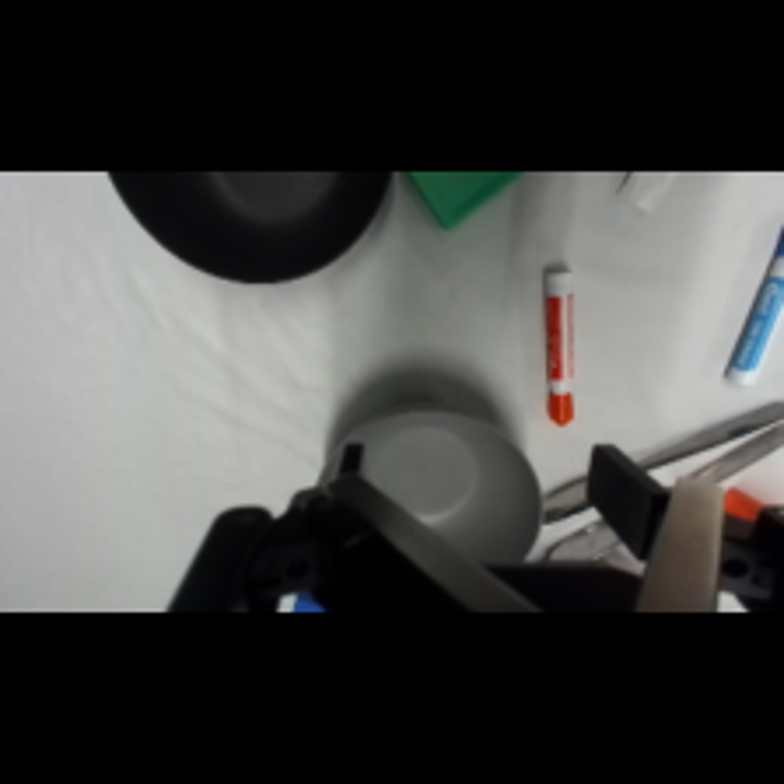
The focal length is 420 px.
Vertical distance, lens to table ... 0.34 m
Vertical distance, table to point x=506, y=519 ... 0.03 m
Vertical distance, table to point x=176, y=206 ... 0.03 m
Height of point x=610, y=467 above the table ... 0.22 m
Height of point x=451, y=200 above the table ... 0.05 m
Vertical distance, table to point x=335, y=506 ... 0.25 m
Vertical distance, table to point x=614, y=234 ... 0.00 m
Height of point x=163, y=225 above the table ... 0.05 m
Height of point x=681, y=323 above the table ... 0.00 m
